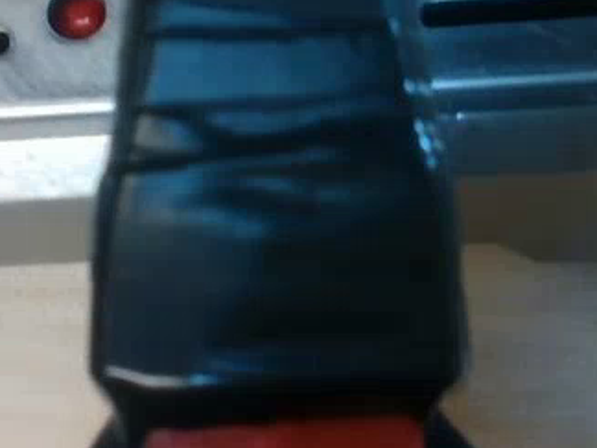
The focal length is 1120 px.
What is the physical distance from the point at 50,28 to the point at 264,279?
129mm

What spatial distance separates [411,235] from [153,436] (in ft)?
0.08

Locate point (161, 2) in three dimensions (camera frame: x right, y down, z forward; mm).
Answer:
(-11, -18, 92)

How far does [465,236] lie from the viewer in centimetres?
22.0

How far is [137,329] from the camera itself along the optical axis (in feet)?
0.28

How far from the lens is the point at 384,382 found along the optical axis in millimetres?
84

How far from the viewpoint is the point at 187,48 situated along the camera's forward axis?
0.300 feet

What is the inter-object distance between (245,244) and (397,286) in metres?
0.01

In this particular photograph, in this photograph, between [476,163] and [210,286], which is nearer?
[210,286]

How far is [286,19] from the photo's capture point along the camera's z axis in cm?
9.5

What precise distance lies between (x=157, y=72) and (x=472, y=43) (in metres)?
0.12

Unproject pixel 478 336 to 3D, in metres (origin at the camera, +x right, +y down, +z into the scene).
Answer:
(0.038, 0.024, 0.242)

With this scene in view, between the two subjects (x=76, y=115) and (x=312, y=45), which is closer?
(x=312, y=45)

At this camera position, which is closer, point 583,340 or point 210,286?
point 210,286

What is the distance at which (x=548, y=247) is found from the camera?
0.23 meters

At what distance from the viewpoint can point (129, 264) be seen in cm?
8.6

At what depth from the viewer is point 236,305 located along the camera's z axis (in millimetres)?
85

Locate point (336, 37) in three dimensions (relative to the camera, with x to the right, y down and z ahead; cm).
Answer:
(0.3, -1.6, 9.5)

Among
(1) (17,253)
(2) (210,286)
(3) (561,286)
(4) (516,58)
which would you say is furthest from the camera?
(3) (561,286)

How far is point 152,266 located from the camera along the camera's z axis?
86 mm

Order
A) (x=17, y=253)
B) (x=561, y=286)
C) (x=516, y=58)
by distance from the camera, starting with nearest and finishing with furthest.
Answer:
(x=516, y=58) → (x=17, y=253) → (x=561, y=286)
